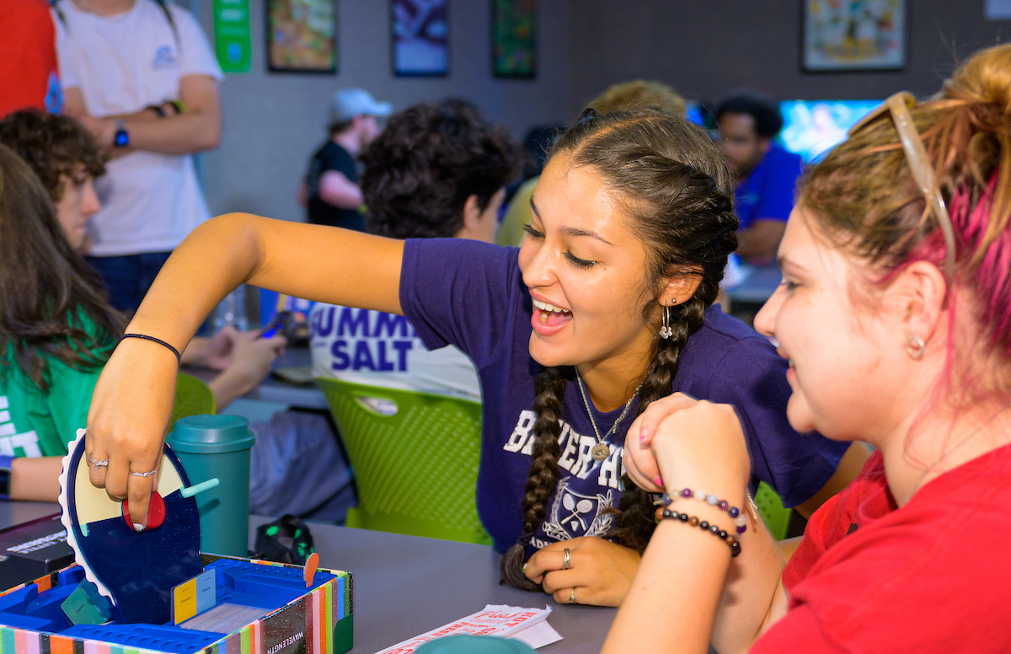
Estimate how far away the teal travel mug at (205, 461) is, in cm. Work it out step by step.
Opposite edges: (217, 414), (206, 552)
True size ≈ 16.9 cm
Apparent size = sqrt((217 - 206)^2 + (552 - 414)^2) = 138 px
Focal length ≈ 890 px
Depth = focal length * true size / apparent size = 890 * 16.9 / 138 = 109.0 cm
